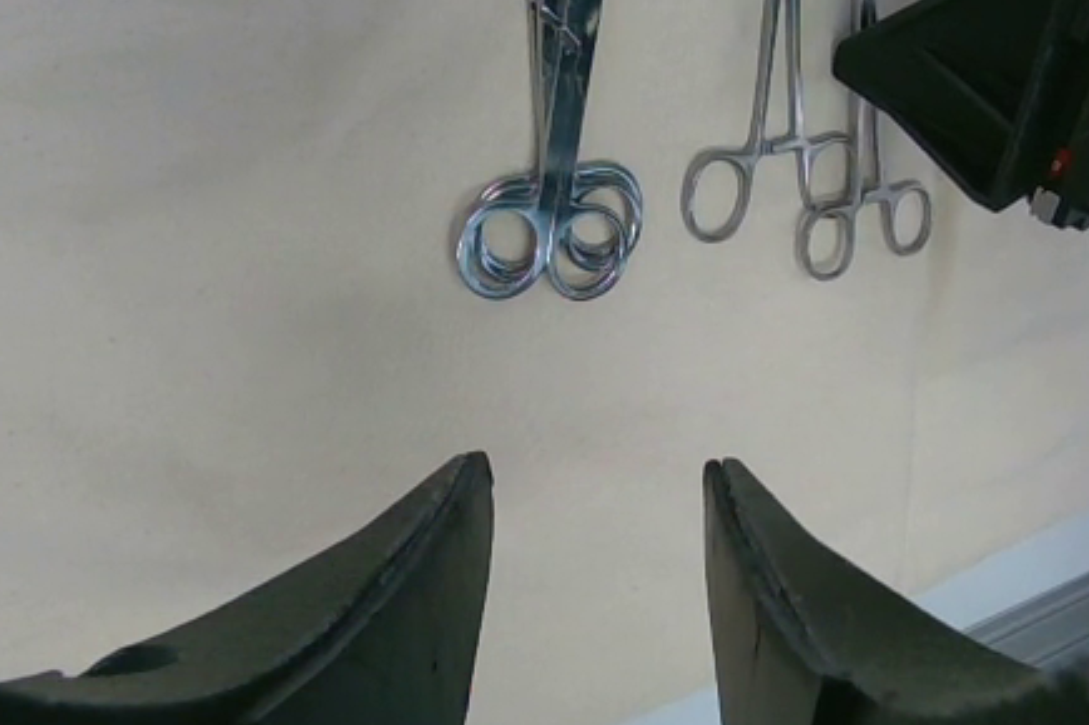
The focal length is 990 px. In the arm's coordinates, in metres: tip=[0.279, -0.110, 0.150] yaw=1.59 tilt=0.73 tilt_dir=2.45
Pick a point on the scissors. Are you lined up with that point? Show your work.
Scissors: at (565, 51)
Spot straight below the gripper: (366, 271)
Offset right in the picture ≈ 0.055 m
Offset up in the picture ≈ 0.054 m
Picture right, in the arm's axes = (cos(yaw), sin(yaw)) = (cos(1.59), sin(1.59)) = (-0.019, 1.000)
Picture up, in the arm's axes = (-sin(yaw), cos(yaw)) = (-1.000, -0.019)
Move = offset right · picture right + offset up · picture up = 0.055 · (-0.019, 1.000) + 0.054 · (-1.000, -0.019) = (-0.055, 0.054) m
Goal = tip + move = (0.279, -0.110) + (-0.055, 0.054) = (0.224, -0.056) m
Distance to move = √((-0.055)² + 0.054²) = 0.077 m
Lined up (within 0.02 m)? 0.077 ≥ 0.02, so no
